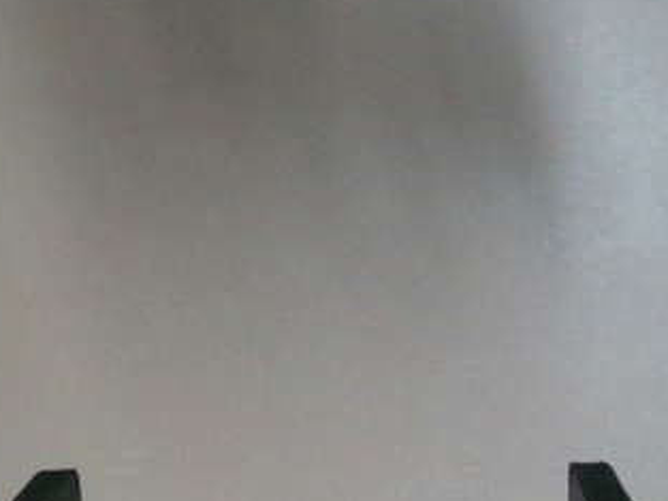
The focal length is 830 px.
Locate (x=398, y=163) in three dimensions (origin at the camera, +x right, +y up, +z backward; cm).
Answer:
(3.1, 4.2, -39.1)

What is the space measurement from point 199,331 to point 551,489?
19.2 cm

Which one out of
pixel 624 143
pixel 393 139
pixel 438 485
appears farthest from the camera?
pixel 438 485

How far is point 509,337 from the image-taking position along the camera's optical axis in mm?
397

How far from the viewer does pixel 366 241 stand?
0.40 m

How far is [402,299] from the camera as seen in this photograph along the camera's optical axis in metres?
0.41

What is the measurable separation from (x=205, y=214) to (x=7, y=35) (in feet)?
0.45

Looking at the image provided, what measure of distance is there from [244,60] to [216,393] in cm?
17.1

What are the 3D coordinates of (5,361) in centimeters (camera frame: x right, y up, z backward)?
(-17.7, -5.9, -46.3)

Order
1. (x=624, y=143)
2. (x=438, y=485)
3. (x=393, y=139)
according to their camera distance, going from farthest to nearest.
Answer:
(x=438, y=485) > (x=393, y=139) > (x=624, y=143)

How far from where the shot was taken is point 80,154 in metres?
0.43

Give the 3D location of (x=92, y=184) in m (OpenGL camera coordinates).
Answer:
(-0.123, 0.035, -0.429)

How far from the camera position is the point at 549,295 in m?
0.39

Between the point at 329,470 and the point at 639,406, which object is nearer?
the point at 639,406

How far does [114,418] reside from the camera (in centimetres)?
45.5

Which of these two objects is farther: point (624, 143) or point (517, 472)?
point (517, 472)

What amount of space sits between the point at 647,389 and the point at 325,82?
21.0 cm

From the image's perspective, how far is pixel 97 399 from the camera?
455 mm

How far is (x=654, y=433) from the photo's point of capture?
39.1 cm

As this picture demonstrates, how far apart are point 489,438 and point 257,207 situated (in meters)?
0.16

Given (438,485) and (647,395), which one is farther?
(438,485)

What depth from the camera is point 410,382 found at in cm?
41.3

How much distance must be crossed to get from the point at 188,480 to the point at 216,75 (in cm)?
21.4
